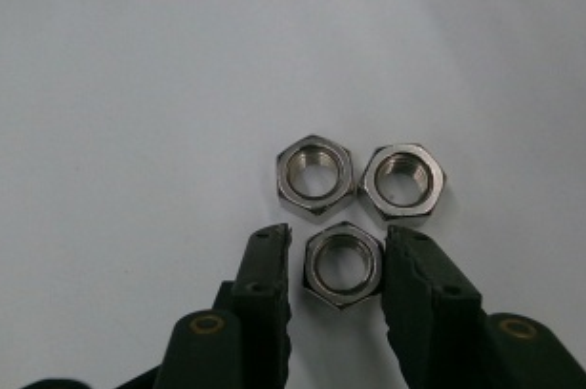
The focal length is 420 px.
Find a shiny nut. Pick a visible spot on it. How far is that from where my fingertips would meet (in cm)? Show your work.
Where the fingertips would meet: at (327, 258), depth ≈ 11.2 cm
Shiny nut: at (397, 159), depth ≈ 11.3 cm
Forward = object depth − fingertip depth = 11.3 − 11.2 = 0.1 cm
Right of the fingertips ≈ 1.9 cm
Down from the fingertips ≈ -2.7 cm
Distance = √(forward² + right² + down²) = √(0.1² + 1.9² + (-2.7)²) = 3.3 cm
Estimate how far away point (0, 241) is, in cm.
12.5
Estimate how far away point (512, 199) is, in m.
0.12
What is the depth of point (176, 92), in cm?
13.2
